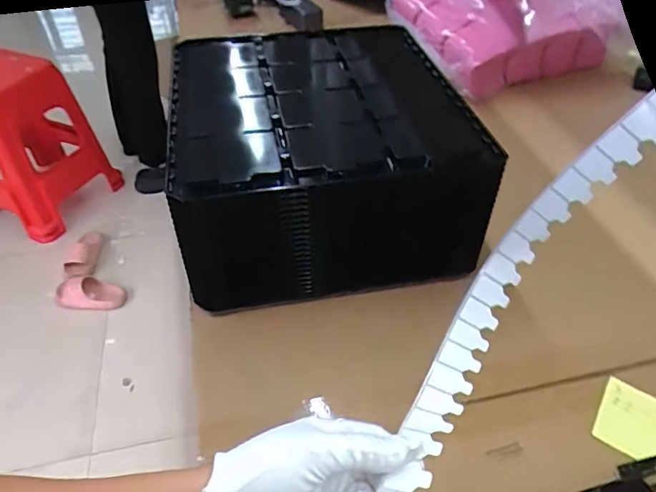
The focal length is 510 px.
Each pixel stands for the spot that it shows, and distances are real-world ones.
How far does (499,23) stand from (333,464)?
890 mm

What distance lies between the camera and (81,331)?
156.8 cm

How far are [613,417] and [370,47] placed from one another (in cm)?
57.0

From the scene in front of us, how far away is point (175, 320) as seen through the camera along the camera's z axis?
53.00 inches

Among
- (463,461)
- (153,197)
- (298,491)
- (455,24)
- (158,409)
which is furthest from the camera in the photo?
(153,197)

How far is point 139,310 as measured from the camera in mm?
1423

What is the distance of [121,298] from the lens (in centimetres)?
145.7

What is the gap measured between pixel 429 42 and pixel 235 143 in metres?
0.575

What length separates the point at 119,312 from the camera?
4.734 feet

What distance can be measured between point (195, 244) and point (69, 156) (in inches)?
55.10

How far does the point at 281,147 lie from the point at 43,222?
4.253 ft

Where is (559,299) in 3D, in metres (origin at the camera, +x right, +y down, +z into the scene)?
(0.256, 0.060, 0.569)

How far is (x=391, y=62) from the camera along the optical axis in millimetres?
753

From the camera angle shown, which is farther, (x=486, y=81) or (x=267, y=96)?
(x=486, y=81)

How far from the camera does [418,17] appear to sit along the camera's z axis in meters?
0.957

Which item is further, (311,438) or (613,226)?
(613,226)

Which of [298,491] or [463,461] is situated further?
[463,461]

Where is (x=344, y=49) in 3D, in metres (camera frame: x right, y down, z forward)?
(0.023, -0.279, 0.731)

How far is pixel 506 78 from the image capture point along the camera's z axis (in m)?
0.921

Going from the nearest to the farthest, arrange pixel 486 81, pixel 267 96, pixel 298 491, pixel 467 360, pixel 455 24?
pixel 298 491, pixel 467 360, pixel 267 96, pixel 486 81, pixel 455 24

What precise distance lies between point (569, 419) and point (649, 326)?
0.602ft

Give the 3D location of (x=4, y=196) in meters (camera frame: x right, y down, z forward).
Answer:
(-0.955, -0.147, 1.518)

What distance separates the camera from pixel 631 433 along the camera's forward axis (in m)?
0.482
